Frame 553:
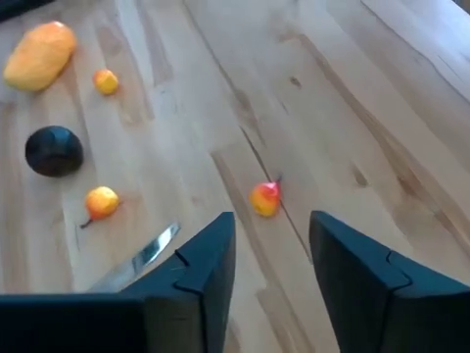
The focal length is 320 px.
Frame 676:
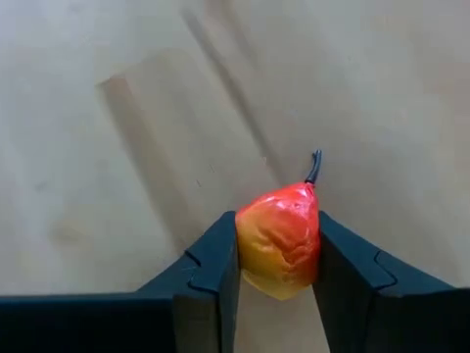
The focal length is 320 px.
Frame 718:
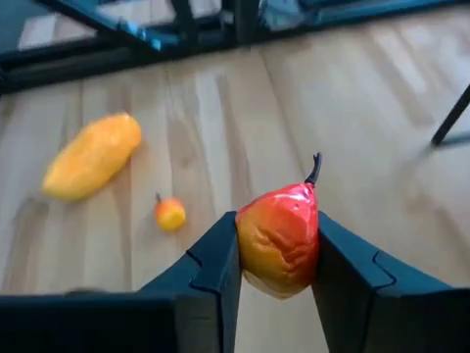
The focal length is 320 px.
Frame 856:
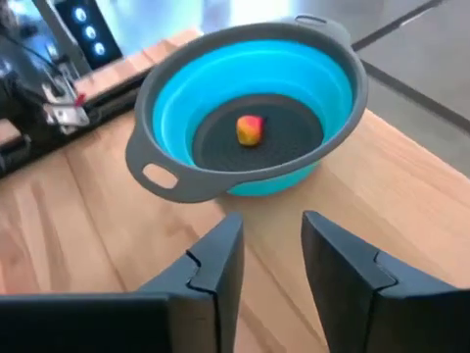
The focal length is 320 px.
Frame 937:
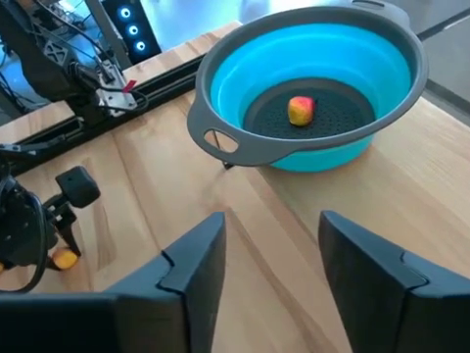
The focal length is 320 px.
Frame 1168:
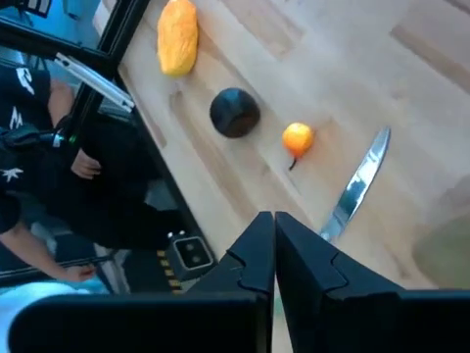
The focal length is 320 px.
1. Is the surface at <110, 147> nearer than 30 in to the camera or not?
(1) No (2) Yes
1
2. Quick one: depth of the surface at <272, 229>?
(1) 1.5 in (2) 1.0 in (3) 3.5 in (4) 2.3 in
3
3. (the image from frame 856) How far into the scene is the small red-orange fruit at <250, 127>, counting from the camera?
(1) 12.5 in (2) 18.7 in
1
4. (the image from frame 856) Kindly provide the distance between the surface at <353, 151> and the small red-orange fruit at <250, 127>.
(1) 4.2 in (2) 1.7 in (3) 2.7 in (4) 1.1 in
1
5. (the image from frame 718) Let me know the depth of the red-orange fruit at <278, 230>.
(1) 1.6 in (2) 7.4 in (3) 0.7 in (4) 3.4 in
4
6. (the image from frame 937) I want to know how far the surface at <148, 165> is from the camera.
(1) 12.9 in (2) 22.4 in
2
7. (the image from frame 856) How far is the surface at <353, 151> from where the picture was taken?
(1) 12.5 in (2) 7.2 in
1
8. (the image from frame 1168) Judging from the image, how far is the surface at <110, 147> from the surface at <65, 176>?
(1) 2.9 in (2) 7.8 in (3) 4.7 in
2
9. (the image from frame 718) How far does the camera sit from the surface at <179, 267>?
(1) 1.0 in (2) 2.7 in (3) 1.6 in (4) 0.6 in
2
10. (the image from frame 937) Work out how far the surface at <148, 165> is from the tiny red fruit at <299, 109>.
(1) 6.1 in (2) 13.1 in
2
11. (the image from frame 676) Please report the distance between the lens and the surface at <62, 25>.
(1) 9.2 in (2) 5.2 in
2
